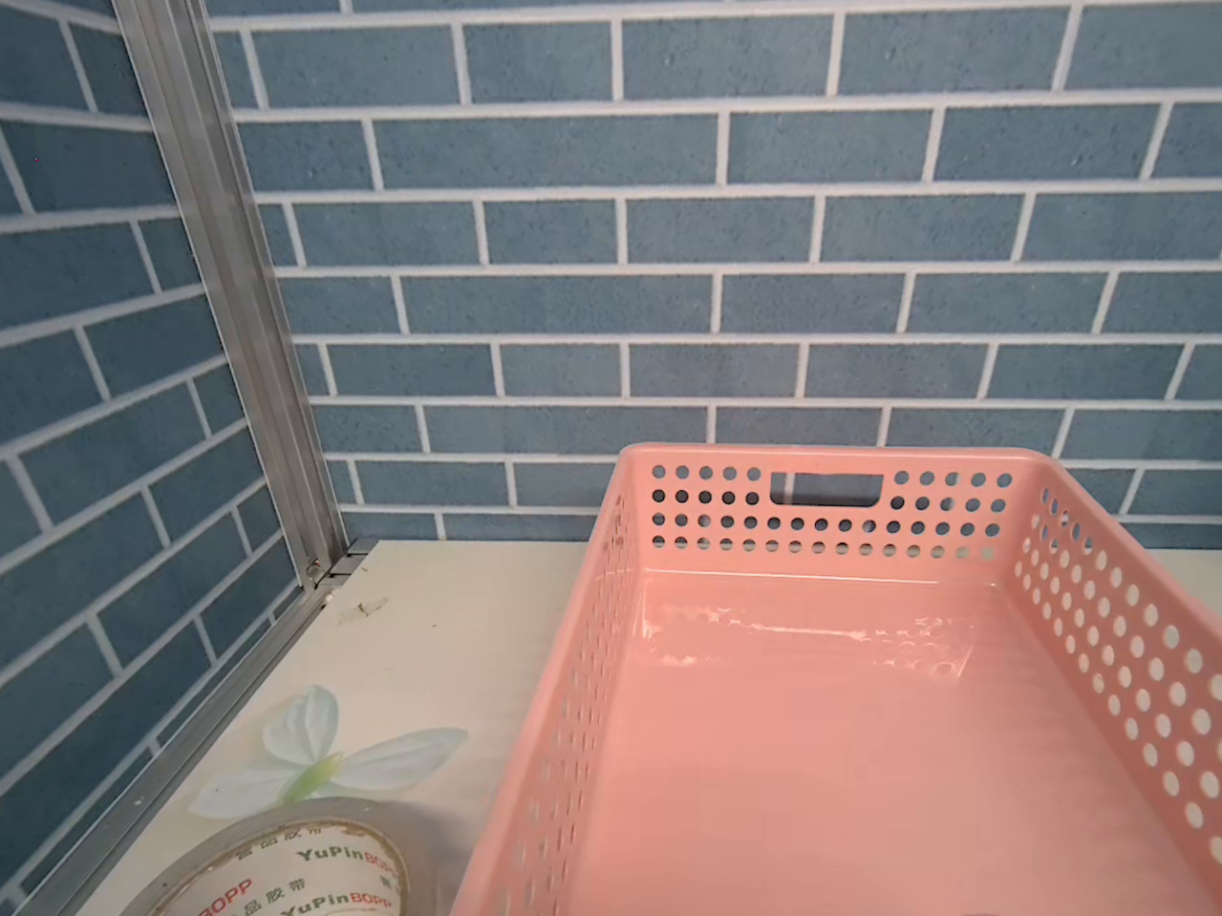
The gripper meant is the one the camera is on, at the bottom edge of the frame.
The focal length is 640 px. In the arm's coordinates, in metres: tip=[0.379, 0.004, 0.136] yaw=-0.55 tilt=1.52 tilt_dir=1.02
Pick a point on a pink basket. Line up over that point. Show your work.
Pink basket: at (1144, 711)
Going straight down, the gripper lands: below the image
Gap right in the image ≈ 0.204 m
Gap up in the image ≈ 0.143 m
Image right, in the arm's axes = (cos(yaw), sin(yaw)) = (cos(-0.55), sin(-0.55)) = (0.853, -0.523)
Image up, in the arm's axes = (-sin(yaw), cos(yaw)) = (0.523, 0.853)
Move = gap right × image right + gap up × image up = 0.204 × (0.853, -0.523) + 0.143 × (0.523, 0.853) = (0.249, 0.015) m
Goal = tip + move = (0.379, 0.004) + (0.249, 0.015) = (0.628, 0.019) m
Length of the move = √(0.249² + 0.015²) = 0.249 m
Already lined up (within 0.02 m)? 0.249 ≥ 0.02, so no
